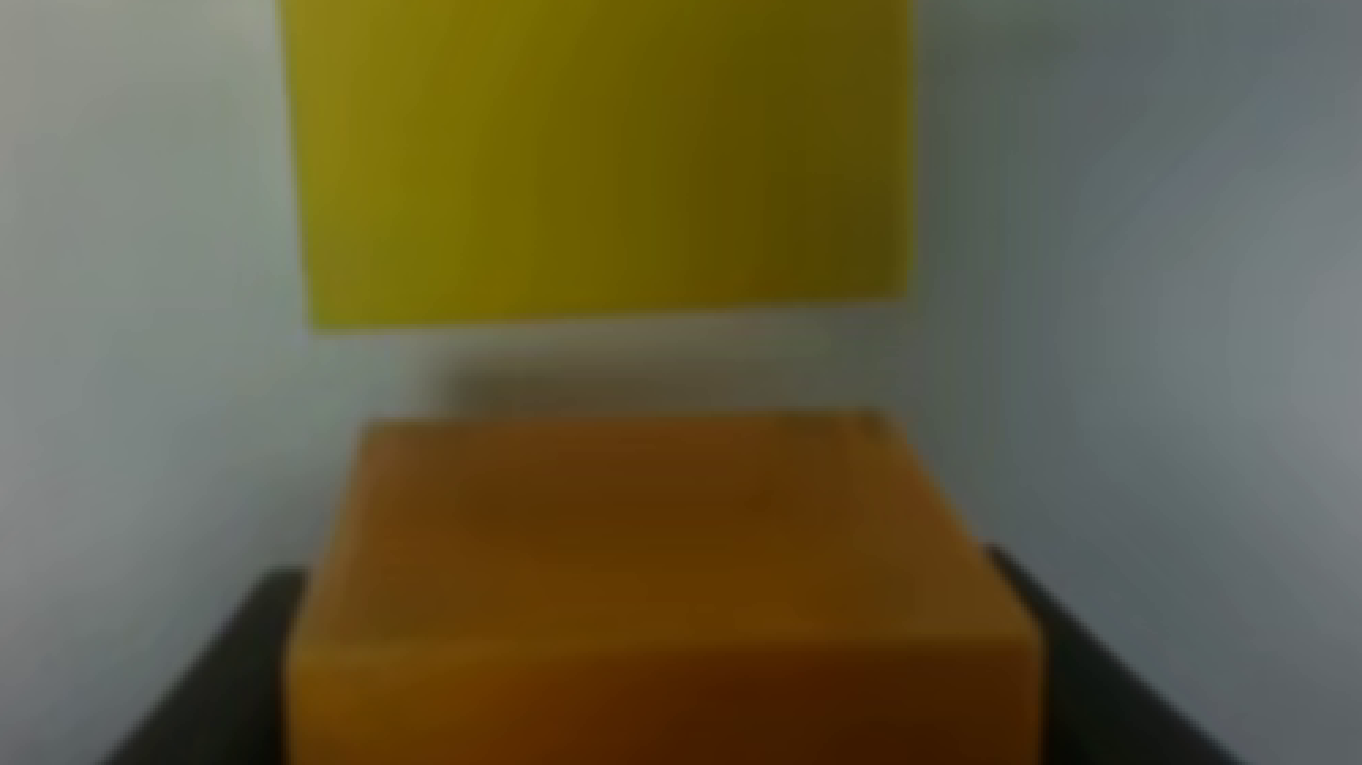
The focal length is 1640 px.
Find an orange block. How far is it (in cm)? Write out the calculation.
Pixel: (603, 649)
Edges: (292, 646), (1039, 646)
Apparent size = 1039 - 292 = 747 px
True size: about 4.2 cm
Distance from the camera = focal length * true size / apparent size = 1640 * 4.2 / 747 = 9.2 cm
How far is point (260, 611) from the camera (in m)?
0.108
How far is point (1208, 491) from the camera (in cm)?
15.3
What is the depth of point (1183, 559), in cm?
15.5
